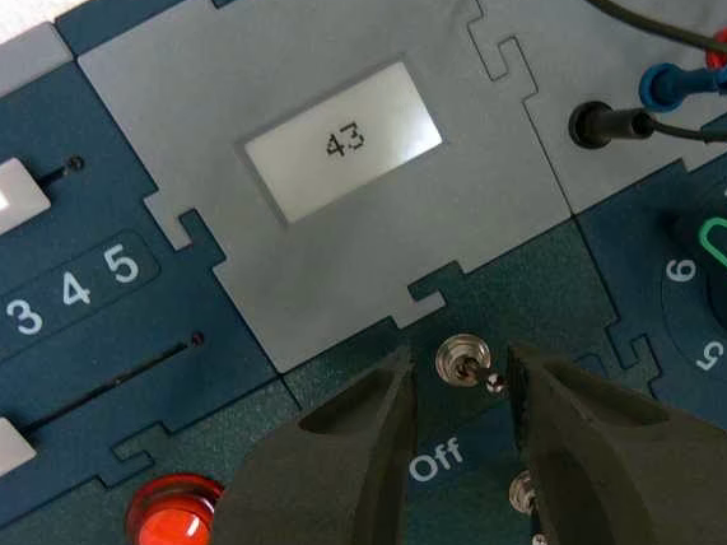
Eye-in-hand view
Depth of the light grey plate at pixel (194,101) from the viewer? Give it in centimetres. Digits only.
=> 14.9
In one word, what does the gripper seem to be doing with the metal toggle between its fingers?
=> Flipping
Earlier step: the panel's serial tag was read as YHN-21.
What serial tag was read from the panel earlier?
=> YHN-21
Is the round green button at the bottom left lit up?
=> The round button at the bottom left is red, not green.
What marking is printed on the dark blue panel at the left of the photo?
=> It has the numbers 3, 4 and 5 in white.
